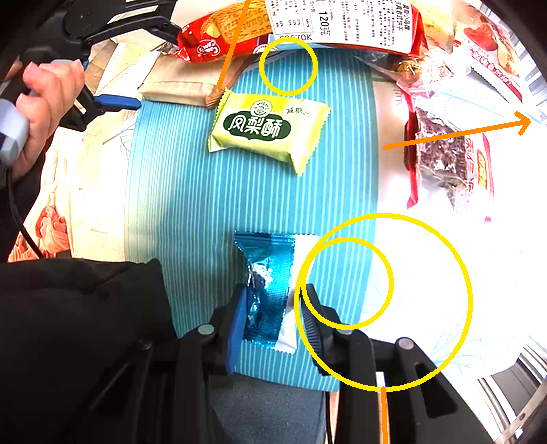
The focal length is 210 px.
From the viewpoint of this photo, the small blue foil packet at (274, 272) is 0.12 m away.
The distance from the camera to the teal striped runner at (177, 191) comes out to 0.15 m.
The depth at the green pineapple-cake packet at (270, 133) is 0.11 m.
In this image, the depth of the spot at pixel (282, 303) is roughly 0.11 m.
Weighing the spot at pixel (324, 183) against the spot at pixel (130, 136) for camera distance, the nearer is the spot at pixel (324, 183).
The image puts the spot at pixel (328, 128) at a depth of 0.12 m.
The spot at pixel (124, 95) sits 0.17 m from the camera.
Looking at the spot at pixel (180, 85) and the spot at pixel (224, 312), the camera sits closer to the spot at pixel (224, 312).
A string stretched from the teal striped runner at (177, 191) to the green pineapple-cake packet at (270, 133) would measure 0.09 m.
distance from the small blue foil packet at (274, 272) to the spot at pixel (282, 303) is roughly 0.02 m
